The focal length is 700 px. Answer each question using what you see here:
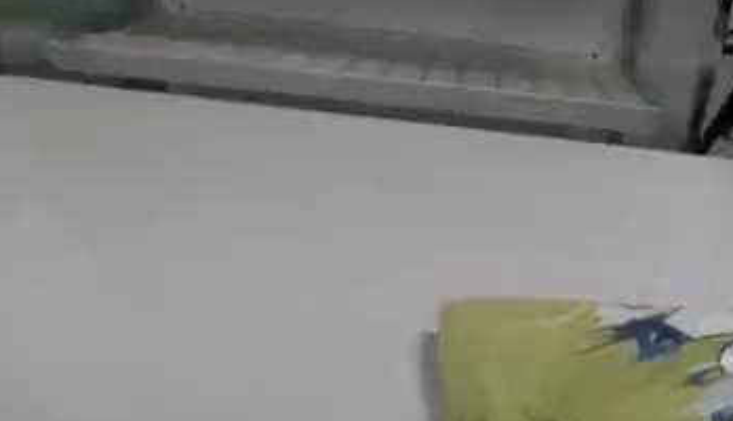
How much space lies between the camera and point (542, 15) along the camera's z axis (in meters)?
1.326

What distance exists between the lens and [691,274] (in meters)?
0.363

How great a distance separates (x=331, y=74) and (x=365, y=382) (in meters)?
0.822

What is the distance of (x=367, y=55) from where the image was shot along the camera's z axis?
1.200 metres

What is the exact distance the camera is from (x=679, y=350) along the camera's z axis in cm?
26.4

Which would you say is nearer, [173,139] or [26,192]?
[26,192]

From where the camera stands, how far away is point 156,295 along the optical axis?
0.321 metres

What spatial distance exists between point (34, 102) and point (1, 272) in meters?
0.283

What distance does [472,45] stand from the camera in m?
1.328

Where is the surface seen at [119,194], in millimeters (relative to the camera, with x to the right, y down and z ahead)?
(-139, -8, 425)

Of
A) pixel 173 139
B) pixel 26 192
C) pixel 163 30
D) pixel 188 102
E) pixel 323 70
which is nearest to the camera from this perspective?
pixel 26 192

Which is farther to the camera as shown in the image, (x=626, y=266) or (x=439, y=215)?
(x=439, y=215)

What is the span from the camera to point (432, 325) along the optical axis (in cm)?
30.7

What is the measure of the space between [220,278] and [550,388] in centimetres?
16.6

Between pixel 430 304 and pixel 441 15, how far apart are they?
1.117 m

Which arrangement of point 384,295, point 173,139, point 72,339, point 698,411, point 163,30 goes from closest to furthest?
point 698,411 → point 72,339 → point 384,295 → point 173,139 → point 163,30

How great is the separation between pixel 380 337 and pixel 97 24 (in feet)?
3.680

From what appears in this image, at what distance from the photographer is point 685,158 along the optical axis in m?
0.552

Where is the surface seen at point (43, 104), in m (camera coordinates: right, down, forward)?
(-0.240, -0.078, 0.576)

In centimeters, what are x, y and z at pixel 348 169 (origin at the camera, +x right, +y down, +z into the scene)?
(-1.0, -2.7, 48.6)

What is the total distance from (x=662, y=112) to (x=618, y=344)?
2.628 ft

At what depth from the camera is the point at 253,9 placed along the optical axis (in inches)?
55.34
